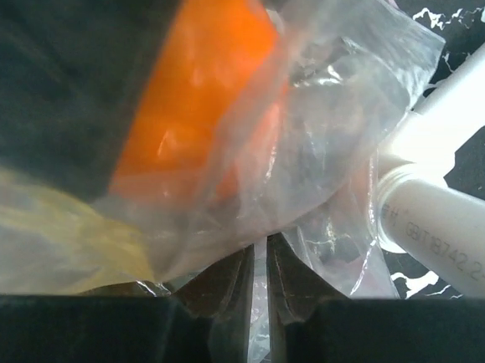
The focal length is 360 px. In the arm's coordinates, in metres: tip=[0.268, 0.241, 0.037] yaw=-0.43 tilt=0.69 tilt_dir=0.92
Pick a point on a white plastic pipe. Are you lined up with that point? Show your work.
White plastic pipe: at (459, 109)
Where the gripper would land, going straight down: (258, 233)
Error right in the image ≈ 0.085 m
Error up in the image ≈ 0.050 m
Image right, in the arm's axes = (cos(yaw), sin(yaw)) = (cos(-0.43), sin(-0.43)) = (0.909, -0.417)
Image up, in the arm's axes = (-sin(yaw), cos(yaw)) = (0.417, 0.909)
Move = error right × image right + error up × image up = 0.085 × (0.909, -0.417) + 0.050 × (0.417, 0.909) = (0.098, 0.010) m
Goal = tip + move = (0.268, 0.241) + (0.098, 0.010) = (0.366, 0.251) m
Length of the move = √(0.098² + 0.010²) = 0.099 m
Lined up (within 0.02 m)? 0.099 ≥ 0.02, so no
